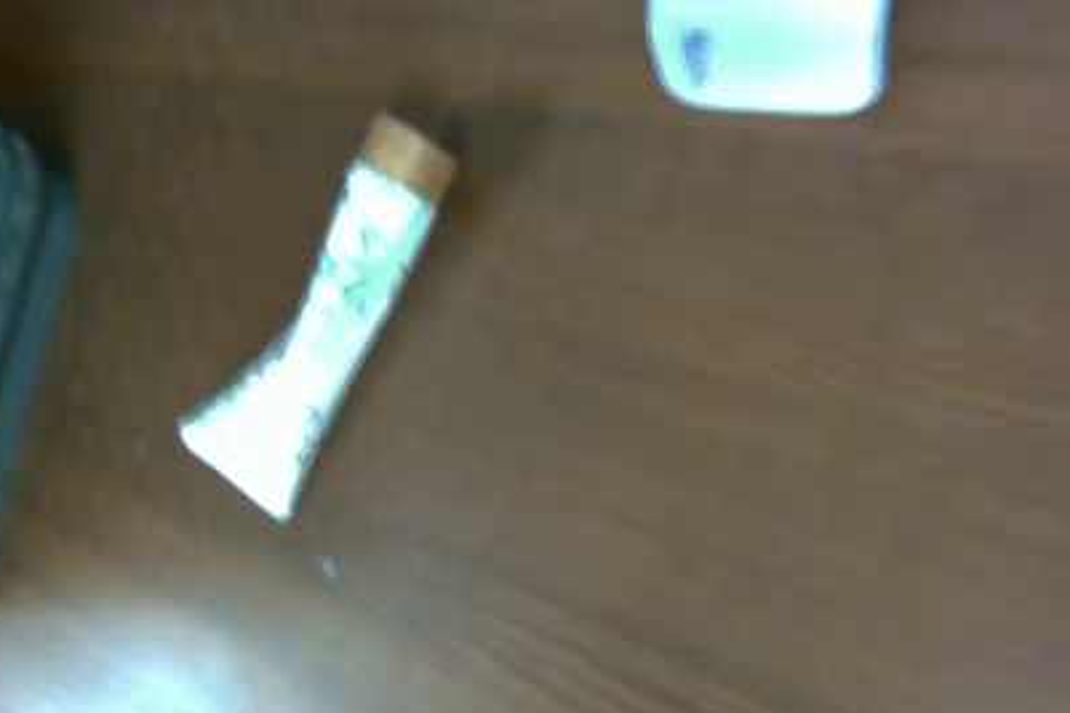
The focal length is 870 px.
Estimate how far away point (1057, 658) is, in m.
0.302
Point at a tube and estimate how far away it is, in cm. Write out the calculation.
Position in the image: (254, 431)
Opposite edges: (229, 478), (439, 150)
Size in the image = sqrt((439 - 229)^2 + (478 - 150)^2) = 389 px
True size ≈ 20.6 cm
Distance from the camera = focal length * true size / size in the image = 870 * 20.6 / 389 = 46.1 cm
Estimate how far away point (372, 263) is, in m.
0.432
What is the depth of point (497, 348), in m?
0.430
